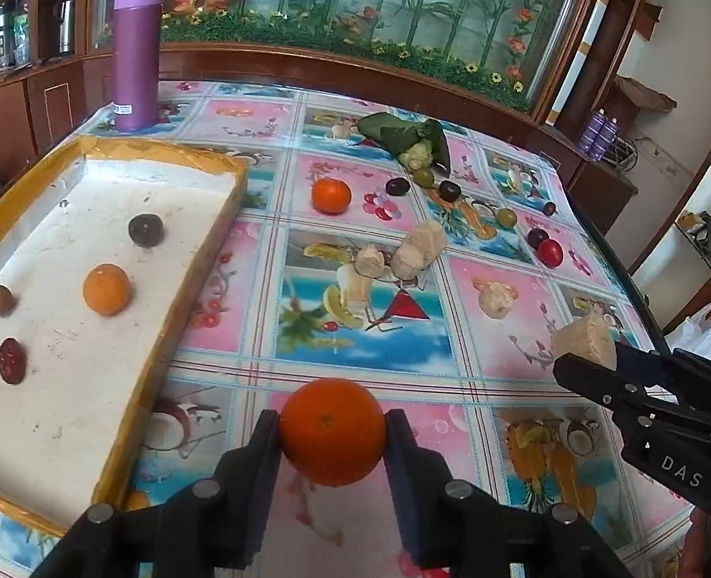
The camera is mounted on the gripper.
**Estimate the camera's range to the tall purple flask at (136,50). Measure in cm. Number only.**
30.6

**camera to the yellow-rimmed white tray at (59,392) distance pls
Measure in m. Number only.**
0.148

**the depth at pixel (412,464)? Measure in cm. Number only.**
8.2

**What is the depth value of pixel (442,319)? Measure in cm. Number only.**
26.8

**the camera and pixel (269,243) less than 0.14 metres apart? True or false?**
False.

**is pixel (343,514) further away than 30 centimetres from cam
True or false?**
False.

